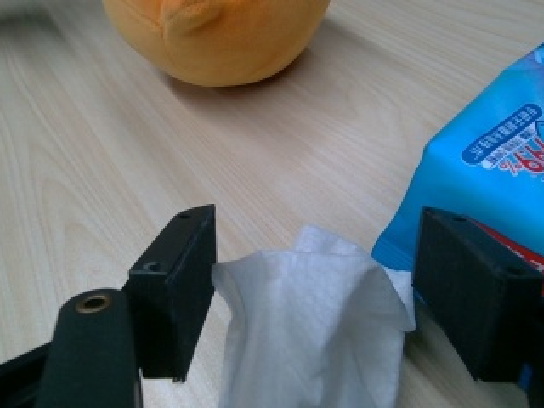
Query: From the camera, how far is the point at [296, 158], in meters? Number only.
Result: 0.203
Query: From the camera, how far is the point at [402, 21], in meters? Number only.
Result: 0.265
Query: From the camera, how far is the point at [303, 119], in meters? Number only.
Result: 0.220
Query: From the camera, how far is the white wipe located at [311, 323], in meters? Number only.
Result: 0.084
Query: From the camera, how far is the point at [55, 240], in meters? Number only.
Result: 0.195
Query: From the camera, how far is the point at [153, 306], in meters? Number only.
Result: 0.069
